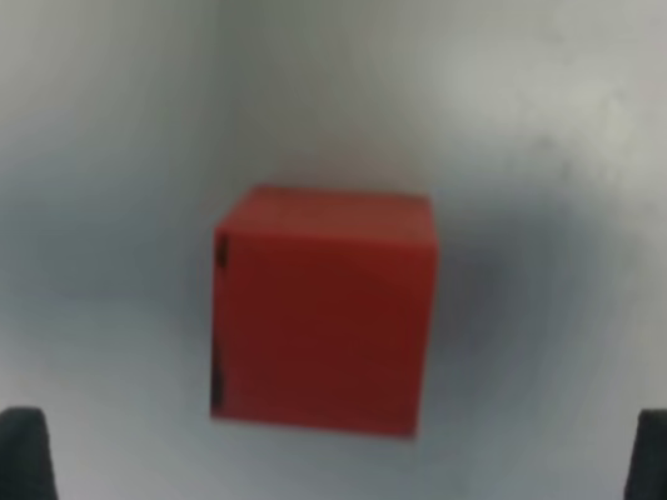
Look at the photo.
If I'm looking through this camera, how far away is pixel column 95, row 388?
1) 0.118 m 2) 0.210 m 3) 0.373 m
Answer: 2
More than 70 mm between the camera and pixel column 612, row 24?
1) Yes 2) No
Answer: 1
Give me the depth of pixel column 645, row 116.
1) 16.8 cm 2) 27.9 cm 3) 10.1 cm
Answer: 1
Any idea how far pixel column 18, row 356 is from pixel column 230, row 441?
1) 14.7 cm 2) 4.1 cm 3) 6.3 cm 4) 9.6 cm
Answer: 3
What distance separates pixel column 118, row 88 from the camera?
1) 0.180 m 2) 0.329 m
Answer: 1
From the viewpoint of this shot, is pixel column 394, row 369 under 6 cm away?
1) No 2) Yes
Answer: 1
